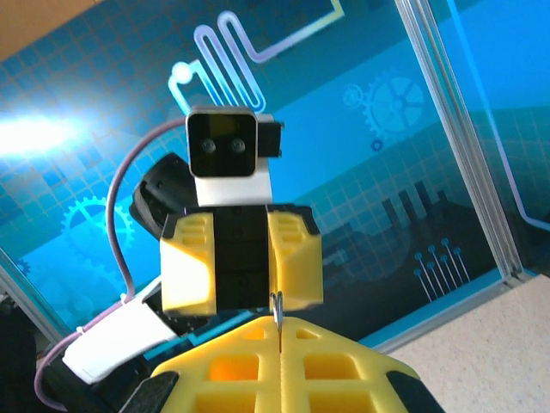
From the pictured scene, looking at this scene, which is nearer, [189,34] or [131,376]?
[131,376]

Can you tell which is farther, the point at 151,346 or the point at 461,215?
the point at 461,215

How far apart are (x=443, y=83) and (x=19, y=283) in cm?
101.7

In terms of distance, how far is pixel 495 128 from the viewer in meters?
0.66

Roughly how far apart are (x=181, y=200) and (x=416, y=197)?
0.65m

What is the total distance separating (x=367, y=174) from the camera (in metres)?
0.77

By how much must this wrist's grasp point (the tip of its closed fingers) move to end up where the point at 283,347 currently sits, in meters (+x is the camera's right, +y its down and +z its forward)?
(0.000, -0.005, -0.021)

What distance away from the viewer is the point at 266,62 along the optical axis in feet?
2.25

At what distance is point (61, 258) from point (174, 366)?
0.83m

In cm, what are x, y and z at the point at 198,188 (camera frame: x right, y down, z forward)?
(-5.3, -1.4, 23.0)

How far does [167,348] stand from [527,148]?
884 mm

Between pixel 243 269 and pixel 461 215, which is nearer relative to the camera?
pixel 243 269

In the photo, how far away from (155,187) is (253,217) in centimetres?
10.9

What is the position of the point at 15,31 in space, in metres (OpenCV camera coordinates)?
(-0.496, -0.340, 0.635)

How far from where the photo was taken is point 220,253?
0.22m

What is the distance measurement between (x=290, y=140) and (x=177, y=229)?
0.58 m

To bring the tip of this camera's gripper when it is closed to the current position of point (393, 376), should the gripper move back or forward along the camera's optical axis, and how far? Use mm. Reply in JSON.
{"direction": "back", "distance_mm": 33}

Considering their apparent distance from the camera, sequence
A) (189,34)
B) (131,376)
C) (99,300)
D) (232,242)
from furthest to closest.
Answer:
(99,300), (189,34), (131,376), (232,242)

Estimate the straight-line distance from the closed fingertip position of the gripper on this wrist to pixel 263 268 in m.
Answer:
0.13

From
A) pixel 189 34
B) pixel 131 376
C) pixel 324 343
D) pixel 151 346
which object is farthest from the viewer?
pixel 189 34

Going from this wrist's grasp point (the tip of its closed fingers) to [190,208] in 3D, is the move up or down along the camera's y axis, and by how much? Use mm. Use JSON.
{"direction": "up", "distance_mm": 35}

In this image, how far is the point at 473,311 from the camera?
0.76 m

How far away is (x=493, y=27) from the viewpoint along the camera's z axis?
0.55m

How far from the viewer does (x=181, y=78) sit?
68.1cm

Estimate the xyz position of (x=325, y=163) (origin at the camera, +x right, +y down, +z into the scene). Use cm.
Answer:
(10.9, -10.5, 75.2)

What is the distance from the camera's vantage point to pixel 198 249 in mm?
158

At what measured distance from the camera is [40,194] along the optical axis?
28.07 inches
